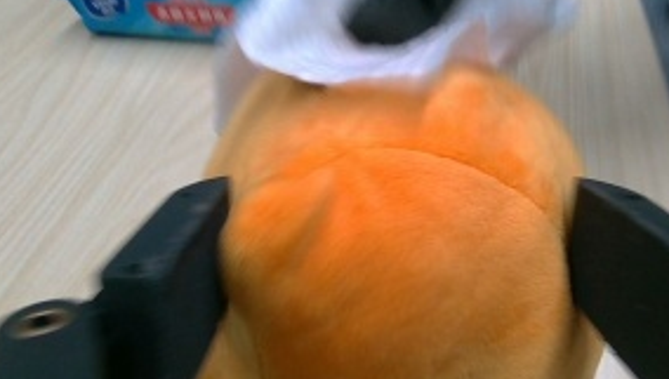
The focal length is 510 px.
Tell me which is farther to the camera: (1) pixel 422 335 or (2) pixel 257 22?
(2) pixel 257 22

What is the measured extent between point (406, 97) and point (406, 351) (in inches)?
2.00

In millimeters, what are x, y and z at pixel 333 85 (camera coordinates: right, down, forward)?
(0, -22, 108)

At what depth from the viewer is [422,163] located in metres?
0.082

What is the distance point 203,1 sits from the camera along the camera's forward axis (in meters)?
0.309

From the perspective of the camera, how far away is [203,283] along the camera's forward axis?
0.079m

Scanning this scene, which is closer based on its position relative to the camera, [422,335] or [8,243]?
[422,335]

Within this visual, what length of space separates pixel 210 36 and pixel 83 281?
0.175 m

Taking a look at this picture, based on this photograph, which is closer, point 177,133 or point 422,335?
point 422,335

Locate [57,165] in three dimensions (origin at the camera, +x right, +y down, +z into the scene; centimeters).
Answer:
(-14.7, -1.3, 27.7)

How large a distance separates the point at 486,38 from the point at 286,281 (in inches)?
3.40

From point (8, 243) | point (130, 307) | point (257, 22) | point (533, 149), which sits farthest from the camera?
point (8, 243)

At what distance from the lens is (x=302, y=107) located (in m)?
0.102

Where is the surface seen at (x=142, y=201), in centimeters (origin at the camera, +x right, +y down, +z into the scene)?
(-9.3, 0.6, 25.2)

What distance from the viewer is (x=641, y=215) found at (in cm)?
7.8

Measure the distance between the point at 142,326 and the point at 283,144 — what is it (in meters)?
0.040

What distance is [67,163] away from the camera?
0.276 metres

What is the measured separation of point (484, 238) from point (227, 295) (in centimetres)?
4.3

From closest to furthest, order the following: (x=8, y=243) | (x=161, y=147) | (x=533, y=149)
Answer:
(x=533, y=149) < (x=8, y=243) < (x=161, y=147)

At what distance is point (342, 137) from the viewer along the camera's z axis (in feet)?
0.320

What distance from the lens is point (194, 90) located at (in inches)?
12.06

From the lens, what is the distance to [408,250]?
76 mm

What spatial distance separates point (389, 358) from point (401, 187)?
26 millimetres
